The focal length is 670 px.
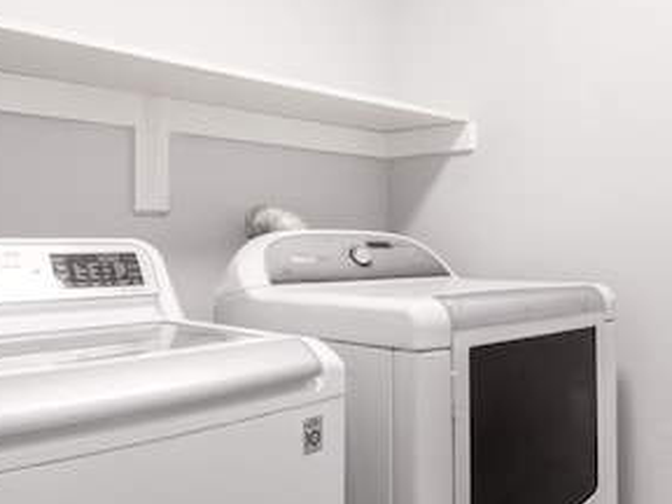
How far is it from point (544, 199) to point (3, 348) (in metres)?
1.33

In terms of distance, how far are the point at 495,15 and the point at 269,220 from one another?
3.00 ft

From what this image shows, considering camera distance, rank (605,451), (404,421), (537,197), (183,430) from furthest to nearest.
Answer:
1. (537,197)
2. (605,451)
3. (404,421)
4. (183,430)

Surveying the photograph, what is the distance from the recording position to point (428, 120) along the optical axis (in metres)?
2.06

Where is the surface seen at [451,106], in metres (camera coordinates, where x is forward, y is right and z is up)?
(2.13, 0.38, 0.47)

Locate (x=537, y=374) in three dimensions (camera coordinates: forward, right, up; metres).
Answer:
(1.35, 0.42, -0.25)

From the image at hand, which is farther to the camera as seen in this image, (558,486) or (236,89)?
(236,89)

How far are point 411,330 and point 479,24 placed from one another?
1.24 meters

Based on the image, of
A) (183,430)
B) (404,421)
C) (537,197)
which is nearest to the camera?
(183,430)

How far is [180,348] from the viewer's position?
1.03 m

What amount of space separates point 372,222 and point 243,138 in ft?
1.89

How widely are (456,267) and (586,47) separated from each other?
784 mm

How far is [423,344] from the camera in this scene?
3.80 feet

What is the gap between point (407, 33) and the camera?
7.50 ft

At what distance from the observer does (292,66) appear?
211 cm

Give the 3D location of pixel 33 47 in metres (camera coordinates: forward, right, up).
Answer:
(1.44, -0.57, 0.40)

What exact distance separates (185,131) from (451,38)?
0.87 m

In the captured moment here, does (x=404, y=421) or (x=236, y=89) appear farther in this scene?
(x=236, y=89)

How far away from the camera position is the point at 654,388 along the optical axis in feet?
5.30

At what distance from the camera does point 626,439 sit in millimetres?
1681

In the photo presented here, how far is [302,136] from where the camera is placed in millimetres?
2094

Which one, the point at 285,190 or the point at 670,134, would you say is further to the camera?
the point at 285,190

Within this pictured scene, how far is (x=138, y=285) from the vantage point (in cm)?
142
